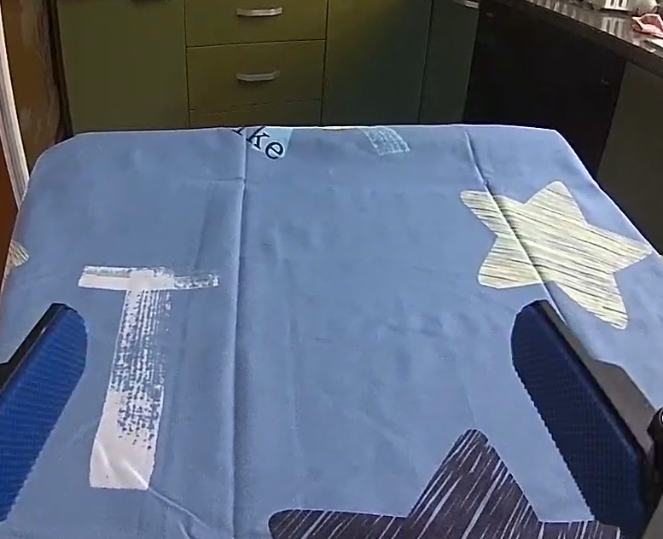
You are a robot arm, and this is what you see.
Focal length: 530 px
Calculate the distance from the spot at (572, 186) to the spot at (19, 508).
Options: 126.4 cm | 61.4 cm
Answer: 61.4 cm
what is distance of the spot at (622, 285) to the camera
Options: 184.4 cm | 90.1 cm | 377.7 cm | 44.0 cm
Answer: 44.0 cm
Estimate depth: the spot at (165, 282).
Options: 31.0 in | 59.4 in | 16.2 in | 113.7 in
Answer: 16.2 in
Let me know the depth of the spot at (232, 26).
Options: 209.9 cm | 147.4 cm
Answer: 147.4 cm
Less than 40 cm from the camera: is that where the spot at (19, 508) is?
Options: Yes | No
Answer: Yes
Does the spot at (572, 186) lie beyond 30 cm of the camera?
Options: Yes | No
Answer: Yes
